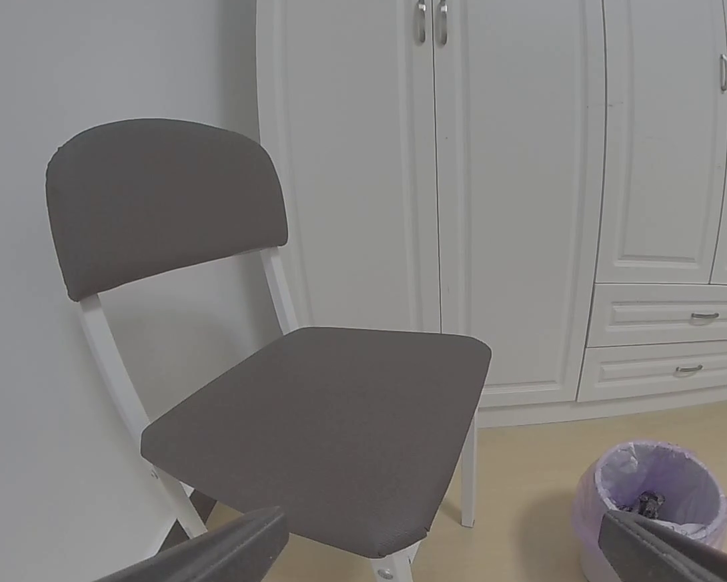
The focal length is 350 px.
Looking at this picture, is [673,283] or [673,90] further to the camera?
[673,283]

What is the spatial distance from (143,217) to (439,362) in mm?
428

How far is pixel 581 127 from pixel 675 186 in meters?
0.305

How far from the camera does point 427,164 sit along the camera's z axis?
75.1 cm

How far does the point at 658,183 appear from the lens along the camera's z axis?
658 mm

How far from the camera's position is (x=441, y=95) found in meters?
0.706

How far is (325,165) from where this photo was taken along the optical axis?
2.582 feet

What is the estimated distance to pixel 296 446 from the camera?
321 millimetres

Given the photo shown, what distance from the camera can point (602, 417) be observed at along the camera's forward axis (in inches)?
33.73

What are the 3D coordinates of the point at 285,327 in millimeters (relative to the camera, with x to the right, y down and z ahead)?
(-150, 67, 671)

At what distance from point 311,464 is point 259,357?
0.283m

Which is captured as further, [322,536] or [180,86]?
[180,86]

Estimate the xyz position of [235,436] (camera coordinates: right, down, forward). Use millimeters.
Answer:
(-142, 149, 348)

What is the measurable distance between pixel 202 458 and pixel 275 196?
1.476 feet

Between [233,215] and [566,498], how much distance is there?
2.921 feet

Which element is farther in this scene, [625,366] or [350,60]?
[625,366]

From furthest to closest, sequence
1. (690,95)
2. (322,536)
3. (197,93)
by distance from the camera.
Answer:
(197,93), (690,95), (322,536)

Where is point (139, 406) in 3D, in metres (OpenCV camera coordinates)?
(-0.288, 0.132, 0.394)

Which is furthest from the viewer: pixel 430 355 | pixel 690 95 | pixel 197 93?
pixel 197 93

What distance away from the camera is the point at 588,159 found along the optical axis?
68.2 cm

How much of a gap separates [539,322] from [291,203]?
2.209 ft

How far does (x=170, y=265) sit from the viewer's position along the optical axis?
450 mm

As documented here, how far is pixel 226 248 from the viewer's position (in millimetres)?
532
